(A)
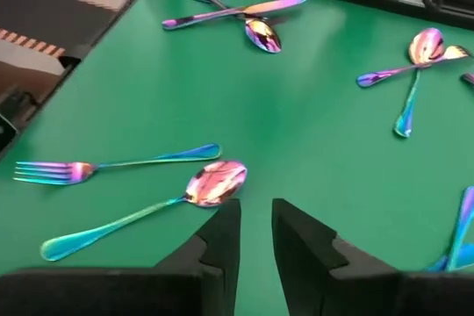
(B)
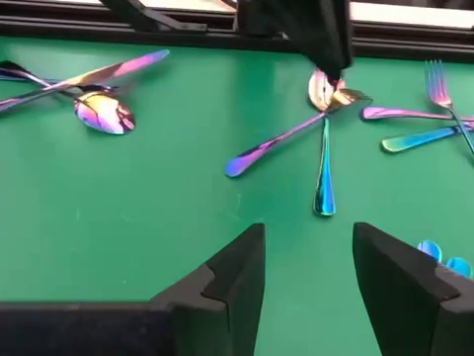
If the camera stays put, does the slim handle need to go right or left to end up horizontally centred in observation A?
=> right
